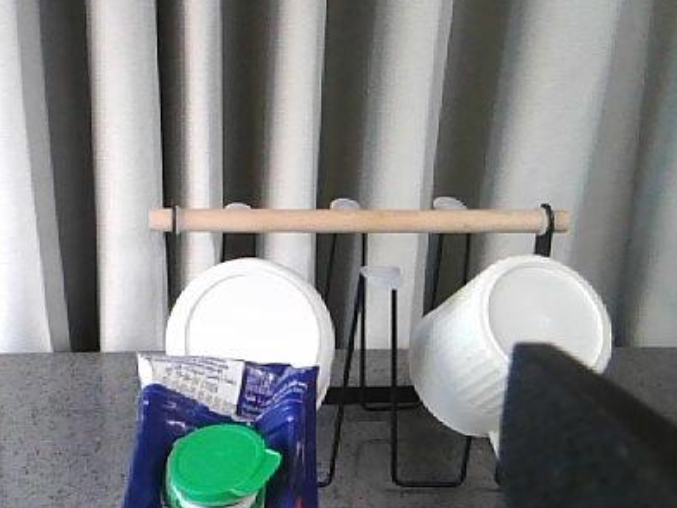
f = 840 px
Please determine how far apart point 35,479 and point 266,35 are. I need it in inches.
Approximately 13.2 inches
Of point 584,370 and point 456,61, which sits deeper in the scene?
Point 456,61
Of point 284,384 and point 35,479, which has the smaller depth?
Point 284,384
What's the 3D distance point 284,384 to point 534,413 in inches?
Approximately 7.8 inches
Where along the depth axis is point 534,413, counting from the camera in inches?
Approximately 4.0 inches
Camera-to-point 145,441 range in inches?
Approximately 10.5 inches
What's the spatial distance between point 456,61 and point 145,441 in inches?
Approximately 18.1 inches
